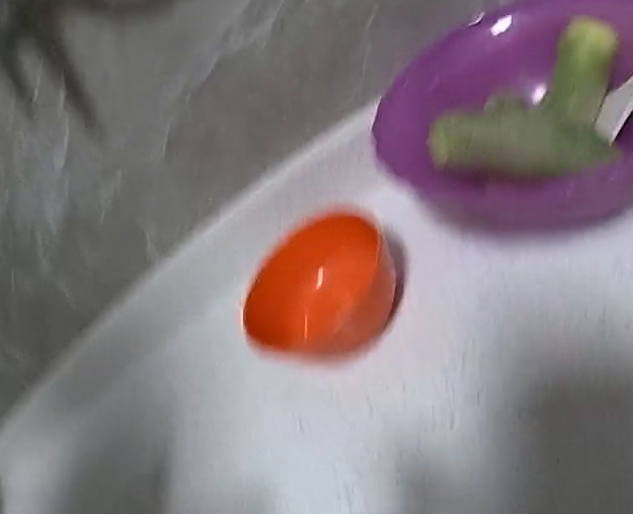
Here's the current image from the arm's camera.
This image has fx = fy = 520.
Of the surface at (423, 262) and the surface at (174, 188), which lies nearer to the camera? The surface at (423, 262).
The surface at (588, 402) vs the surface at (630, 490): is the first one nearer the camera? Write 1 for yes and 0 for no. 0
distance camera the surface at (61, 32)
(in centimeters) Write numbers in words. Thirty-one centimetres.
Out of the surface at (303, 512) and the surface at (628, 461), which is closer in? The surface at (628, 461).
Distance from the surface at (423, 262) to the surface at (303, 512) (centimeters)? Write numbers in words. Seventeen centimetres.
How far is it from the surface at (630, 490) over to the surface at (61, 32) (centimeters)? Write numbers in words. Forty-three centimetres.
